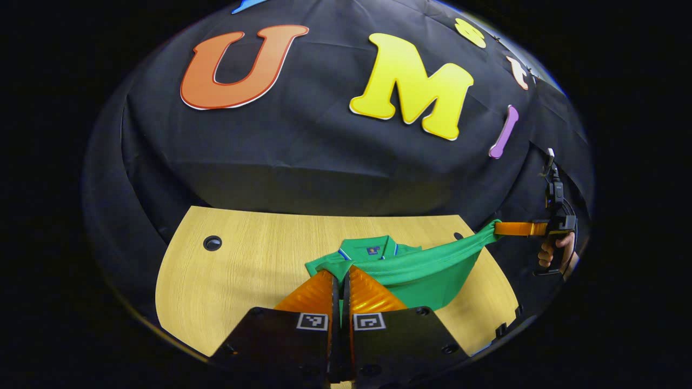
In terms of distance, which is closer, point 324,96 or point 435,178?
point 324,96

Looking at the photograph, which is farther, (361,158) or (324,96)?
(361,158)

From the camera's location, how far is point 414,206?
1.937 feet

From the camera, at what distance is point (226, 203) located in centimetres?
43.3

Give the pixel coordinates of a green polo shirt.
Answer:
(416, 265)

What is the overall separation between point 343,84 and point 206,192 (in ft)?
1.600

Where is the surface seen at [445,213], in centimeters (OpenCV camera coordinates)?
(44.8, 7.8, 67.6)

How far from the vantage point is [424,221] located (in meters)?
0.619

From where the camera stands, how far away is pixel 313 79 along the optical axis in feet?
0.919

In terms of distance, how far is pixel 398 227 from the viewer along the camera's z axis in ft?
1.849

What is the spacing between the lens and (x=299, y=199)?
1.555ft

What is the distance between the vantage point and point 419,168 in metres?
0.468

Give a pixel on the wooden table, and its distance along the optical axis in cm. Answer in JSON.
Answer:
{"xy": [243, 259], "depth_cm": 33.0}

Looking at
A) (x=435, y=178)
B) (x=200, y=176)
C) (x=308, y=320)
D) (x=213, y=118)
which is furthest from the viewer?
(x=435, y=178)

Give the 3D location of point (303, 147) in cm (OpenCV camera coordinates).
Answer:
(-9.5, -13.2, 37.5)

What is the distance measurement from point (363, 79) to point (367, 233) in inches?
18.57

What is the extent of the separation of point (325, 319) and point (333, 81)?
0.418 m

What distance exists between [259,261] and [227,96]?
1.423ft

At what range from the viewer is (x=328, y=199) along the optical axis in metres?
0.490
